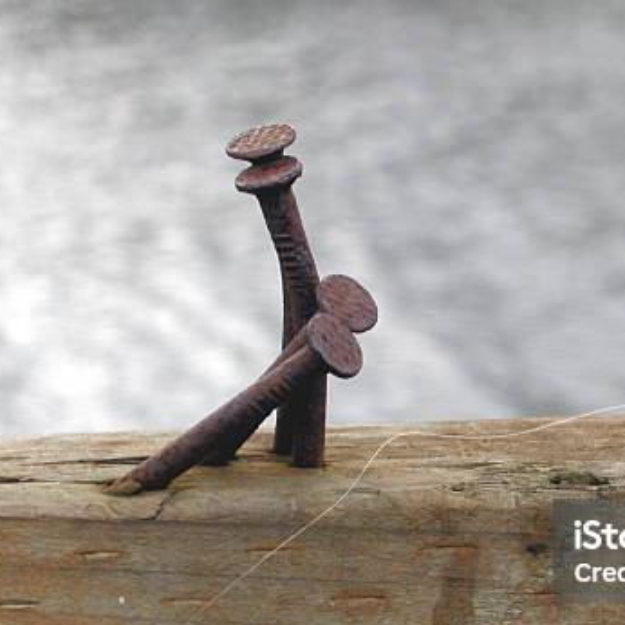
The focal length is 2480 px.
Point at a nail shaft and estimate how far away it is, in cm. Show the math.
Pixel: (250, 405)
Endpoints: (112, 494), (353, 333)
Apparent span = √((353 - 112)² + (494 - 333)²) = 290 px
Actual span ≈ 3.9 cm
Depth = focal length · actual span / apparent span = 2480 · 3.9 / 290 = 33.4 cm
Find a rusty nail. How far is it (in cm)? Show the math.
Pixel: (293, 264)
Endpoints: (264, 127), (311, 463)
Apparent span = √((311 - 264)² + (463 - 127)²) = 339 px
Actual span ≈ 4.7 cm
Depth = focal length · actual span / apparent span = 2480 · 4.7 / 339 = 34.4 cm
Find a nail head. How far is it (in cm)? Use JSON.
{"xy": [262, 141], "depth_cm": 34.4}
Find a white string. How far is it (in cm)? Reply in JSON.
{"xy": [362, 475], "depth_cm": 34.5}
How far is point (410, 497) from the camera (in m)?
0.338
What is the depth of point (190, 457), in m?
0.341
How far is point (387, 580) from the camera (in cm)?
33.5
